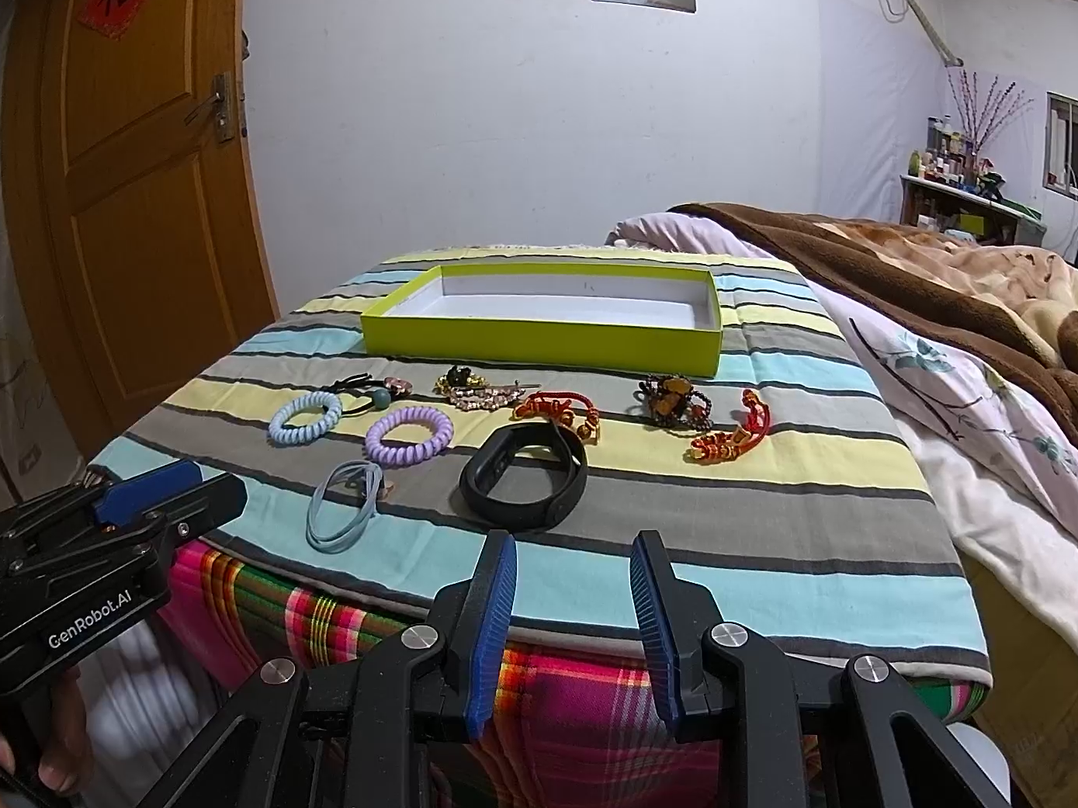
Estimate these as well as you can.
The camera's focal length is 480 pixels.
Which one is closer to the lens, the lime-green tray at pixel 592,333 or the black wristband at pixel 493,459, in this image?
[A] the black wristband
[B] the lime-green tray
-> A
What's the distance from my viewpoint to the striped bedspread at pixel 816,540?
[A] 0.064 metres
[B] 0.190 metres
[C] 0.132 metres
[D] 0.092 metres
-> B
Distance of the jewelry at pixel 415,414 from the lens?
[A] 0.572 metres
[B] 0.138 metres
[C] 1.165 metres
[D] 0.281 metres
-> D
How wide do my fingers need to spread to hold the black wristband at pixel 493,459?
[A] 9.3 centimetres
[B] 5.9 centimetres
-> B
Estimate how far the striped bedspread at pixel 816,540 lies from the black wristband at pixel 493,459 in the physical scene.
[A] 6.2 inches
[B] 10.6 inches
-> A
